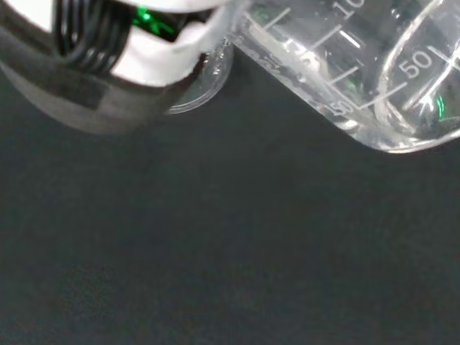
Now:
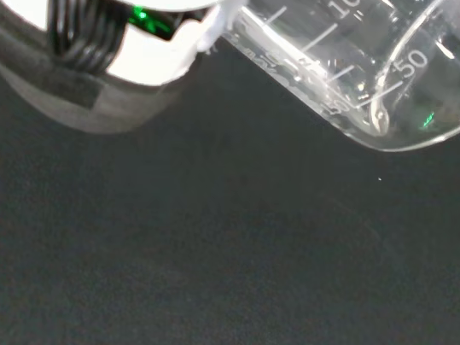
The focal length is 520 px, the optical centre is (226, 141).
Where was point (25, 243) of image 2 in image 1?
[80, 273]
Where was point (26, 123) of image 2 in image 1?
[85, 155]
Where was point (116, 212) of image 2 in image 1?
[168, 240]
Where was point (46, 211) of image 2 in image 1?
[101, 240]
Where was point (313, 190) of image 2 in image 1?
[386, 213]
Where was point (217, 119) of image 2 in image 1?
[271, 142]
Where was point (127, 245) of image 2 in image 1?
[180, 275]
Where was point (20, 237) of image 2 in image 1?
[75, 267]
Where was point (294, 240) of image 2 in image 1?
[365, 271]
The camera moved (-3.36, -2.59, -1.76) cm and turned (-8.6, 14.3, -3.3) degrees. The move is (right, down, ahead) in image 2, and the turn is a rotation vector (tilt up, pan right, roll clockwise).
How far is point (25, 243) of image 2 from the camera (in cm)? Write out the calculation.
In image 1: (80, 273)
Lens distortion: small
With the camera's turn undone = (80, 273) rotated by (8.6, -14.3, 3.3) degrees = (-74, 189)
Shift in x = -74 − 25 = -99 px
Pixels from centre = -74 − 226 = -300 px
Depth = (focal length × move right − pixels from centre × move ahead) / shift = (520 × (-3.36) − (-300) × (-1.76)) / (-99) = (-1747.2 − 528) / (-99) = -2275.2 / (-99) = 23.0 cm
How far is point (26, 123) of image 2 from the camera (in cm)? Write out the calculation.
In image 1: (85, 155)
Lens distortion: small
With the camera's turn undone = (85, 155) rotated by (8.6, -14.3, 3.3) degrees = (-68, 60)
Shift in x = -68 − 26 = -94 px
Pixels from centre = -68 − 226 = -294 px
Depth = (focal length × move right − pixels from centre × move ahead) / shift = (520 × (-3.36) − (-294) × (-1.76)) / (-94) = (-1747.2 − 517.44) / (-94) = -2264.64 / (-94) = 24.1 cm
